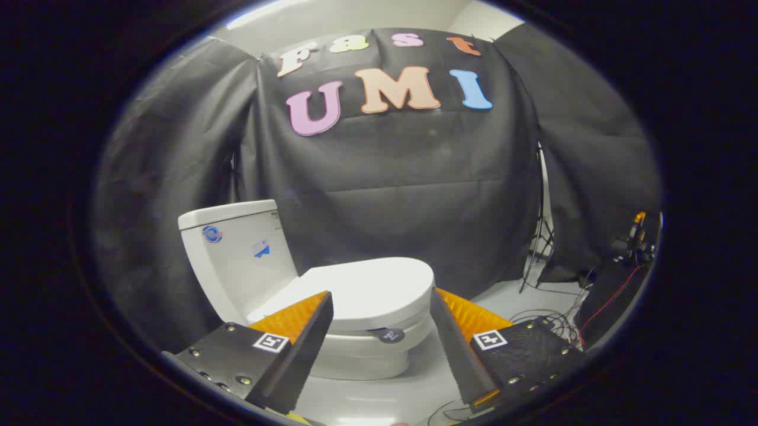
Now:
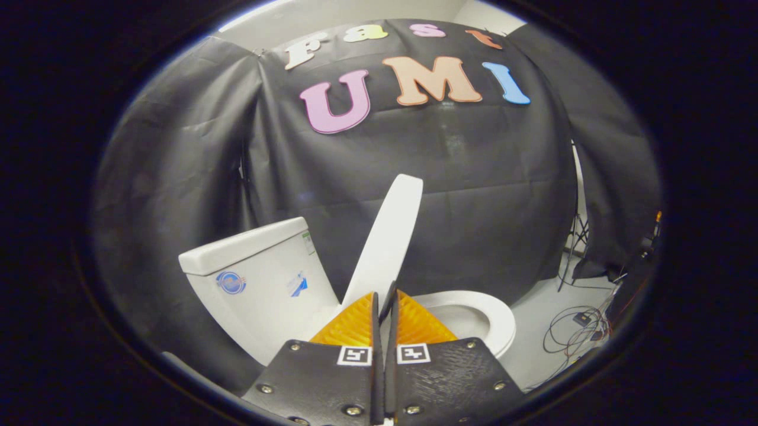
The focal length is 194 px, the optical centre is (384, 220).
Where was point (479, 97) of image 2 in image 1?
[438, 104]
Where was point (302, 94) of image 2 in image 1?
[287, 101]
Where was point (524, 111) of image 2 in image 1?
[484, 116]
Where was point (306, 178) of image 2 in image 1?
[284, 172]
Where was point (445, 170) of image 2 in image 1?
[398, 168]
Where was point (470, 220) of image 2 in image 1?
[417, 212]
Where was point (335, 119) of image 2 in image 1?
[312, 123]
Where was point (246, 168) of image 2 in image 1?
[236, 160]
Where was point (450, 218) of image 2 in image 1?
[399, 209]
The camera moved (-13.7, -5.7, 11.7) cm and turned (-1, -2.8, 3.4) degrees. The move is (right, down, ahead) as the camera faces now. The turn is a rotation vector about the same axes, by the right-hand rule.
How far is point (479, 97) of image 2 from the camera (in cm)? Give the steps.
In image 1: (438, 104)
Lens distortion: too large to triangulate
Depth ≈ 54.4 cm
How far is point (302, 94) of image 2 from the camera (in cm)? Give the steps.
In image 1: (287, 101)
Lens distortion: too large to triangulate
Depth ≈ 64.2 cm
